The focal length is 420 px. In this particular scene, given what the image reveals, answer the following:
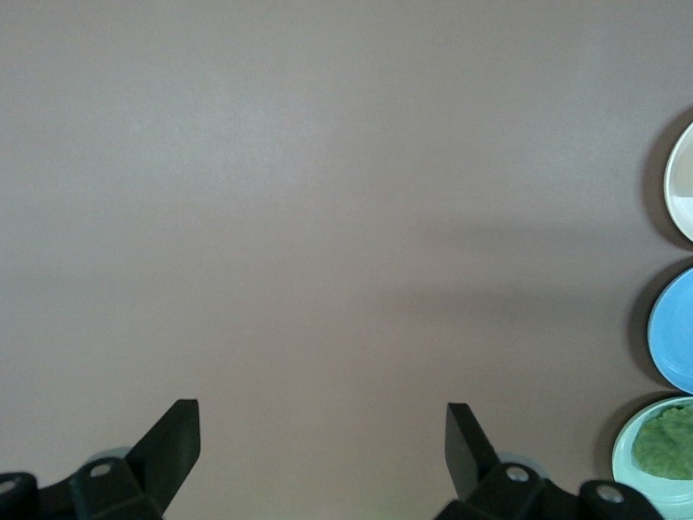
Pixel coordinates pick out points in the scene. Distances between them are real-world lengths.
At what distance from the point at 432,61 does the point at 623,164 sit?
0.279 m

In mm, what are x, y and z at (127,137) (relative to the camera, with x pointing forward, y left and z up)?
(553, 296, 169)

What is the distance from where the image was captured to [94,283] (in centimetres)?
59.4

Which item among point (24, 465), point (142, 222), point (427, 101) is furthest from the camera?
point (24, 465)

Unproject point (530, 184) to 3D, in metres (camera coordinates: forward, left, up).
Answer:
(0.546, -0.235, 0.104)

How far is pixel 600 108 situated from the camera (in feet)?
1.722

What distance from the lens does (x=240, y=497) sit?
0.652 metres

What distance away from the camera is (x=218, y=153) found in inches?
21.76

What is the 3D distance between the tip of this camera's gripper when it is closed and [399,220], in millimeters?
421

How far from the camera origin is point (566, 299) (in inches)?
22.51

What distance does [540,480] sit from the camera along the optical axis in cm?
10.4

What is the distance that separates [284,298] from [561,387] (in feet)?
1.360

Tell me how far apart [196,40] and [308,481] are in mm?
641

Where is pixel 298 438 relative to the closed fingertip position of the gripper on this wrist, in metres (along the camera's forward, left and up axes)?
(0.464, 0.067, -0.198)

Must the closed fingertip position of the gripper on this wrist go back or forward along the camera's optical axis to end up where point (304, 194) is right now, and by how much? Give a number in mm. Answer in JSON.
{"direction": "forward", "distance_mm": 395}

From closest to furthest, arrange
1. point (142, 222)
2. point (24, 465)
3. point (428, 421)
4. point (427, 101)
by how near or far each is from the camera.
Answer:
point (427, 101) → point (142, 222) → point (428, 421) → point (24, 465)

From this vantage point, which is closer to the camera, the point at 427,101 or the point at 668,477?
the point at 427,101

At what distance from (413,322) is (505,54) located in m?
0.363

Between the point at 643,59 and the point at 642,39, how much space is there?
22 mm

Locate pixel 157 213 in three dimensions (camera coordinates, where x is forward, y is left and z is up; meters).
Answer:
(0.571, 0.263, 0.069)

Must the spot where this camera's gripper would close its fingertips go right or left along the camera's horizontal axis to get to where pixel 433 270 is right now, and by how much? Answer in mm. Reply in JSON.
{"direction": "right", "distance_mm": 124}

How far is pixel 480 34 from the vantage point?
1.686ft

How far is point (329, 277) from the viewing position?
579 mm

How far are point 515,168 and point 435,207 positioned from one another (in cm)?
11.4

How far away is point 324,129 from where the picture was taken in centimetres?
54.2

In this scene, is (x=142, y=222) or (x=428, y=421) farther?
(x=428, y=421)
